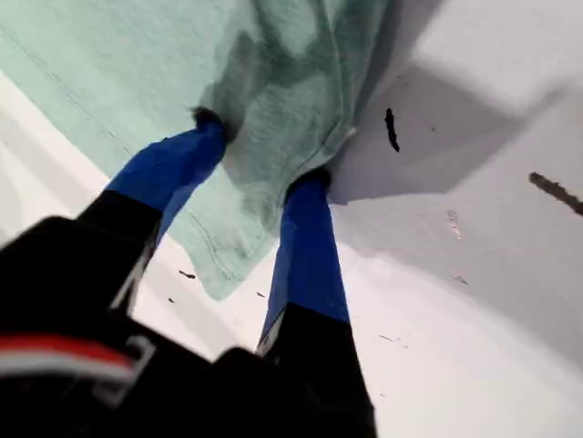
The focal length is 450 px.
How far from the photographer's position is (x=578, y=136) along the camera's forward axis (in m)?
0.096

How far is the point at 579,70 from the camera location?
8.9 centimetres

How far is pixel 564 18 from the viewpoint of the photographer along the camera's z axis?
85 millimetres
